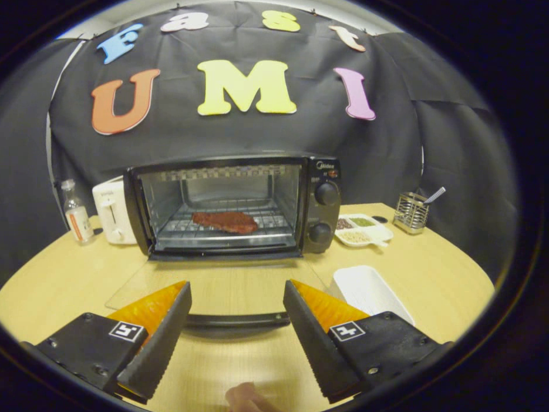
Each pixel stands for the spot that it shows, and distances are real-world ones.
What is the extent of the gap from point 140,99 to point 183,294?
740 mm

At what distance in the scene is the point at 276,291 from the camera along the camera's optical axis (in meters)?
0.248

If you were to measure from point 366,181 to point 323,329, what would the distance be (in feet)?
2.617

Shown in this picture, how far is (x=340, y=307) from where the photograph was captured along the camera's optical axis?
0.323ft

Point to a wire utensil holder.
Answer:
(411, 212)

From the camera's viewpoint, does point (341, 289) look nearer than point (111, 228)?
Yes

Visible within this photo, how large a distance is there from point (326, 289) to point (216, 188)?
0.383 metres

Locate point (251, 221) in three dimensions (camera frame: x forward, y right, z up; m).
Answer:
(0.334, -0.040, -0.031)

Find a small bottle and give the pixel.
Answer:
[77, 219]

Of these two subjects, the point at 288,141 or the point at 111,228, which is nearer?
the point at 111,228

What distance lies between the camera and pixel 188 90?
19.41 inches

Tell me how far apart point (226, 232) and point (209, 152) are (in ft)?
1.267

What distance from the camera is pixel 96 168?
458mm

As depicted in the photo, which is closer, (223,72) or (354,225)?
(354,225)

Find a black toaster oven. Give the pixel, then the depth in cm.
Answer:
(322, 201), 28.0 cm

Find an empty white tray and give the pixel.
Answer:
(373, 293)

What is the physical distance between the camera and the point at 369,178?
75.0cm

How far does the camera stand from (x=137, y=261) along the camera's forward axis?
27.1 cm

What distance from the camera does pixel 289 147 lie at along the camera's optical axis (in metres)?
0.634

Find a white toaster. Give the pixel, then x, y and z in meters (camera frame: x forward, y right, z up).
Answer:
(112, 210), at (0.279, -0.324, -0.009)

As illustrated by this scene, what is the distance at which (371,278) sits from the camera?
219 mm

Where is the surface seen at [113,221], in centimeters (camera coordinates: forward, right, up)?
(28.5, -33.1, -3.5)
